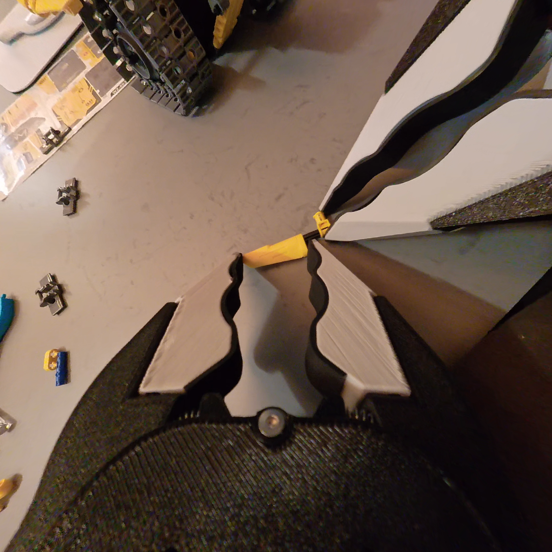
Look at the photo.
### If I'm looking through this camera, how far away is the surface at (x=236, y=118)? (Unit: metres) Leave out the unit.
0.191

### Looking at this photo, is the surface at (x=51, y=101) farther from the camera than the surface at (x=274, y=37)?
Yes.

### Determine whether the surface at (x=322, y=57) is located at a distance greater than 0.082 meters from the camera.
Yes.

